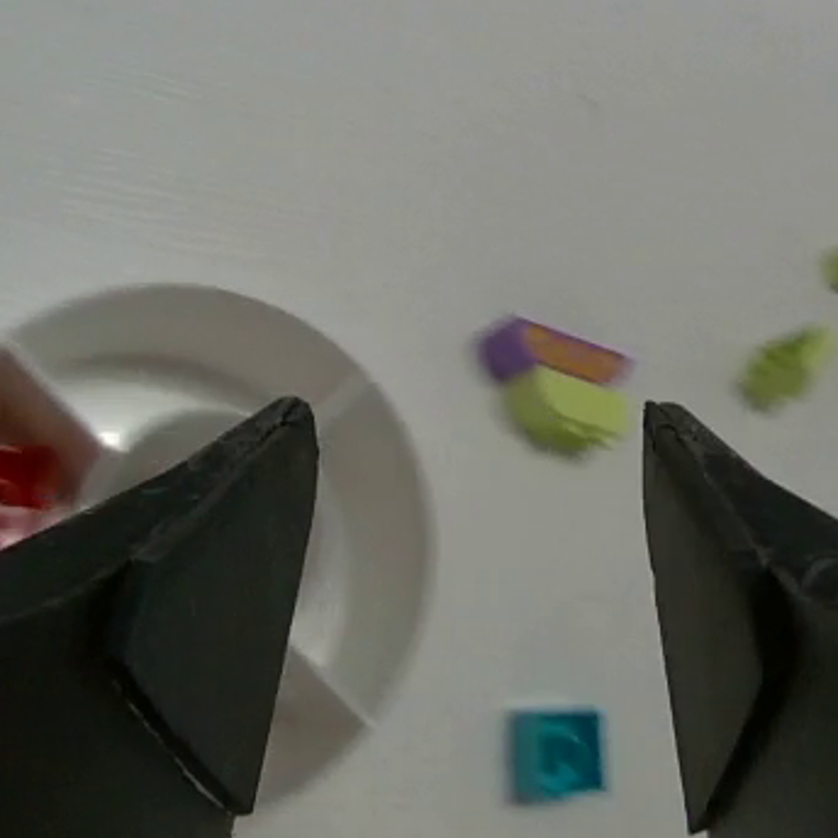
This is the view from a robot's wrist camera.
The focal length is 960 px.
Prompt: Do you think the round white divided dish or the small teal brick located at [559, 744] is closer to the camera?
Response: round white divided dish

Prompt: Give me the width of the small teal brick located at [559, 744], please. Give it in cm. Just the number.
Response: 3.6

